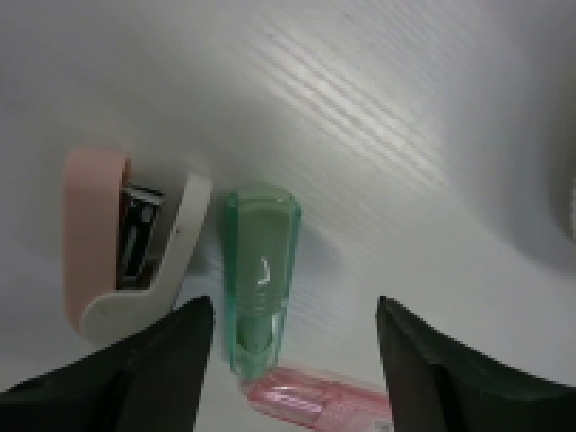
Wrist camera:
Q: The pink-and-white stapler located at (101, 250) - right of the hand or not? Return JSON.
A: {"estimate": false}
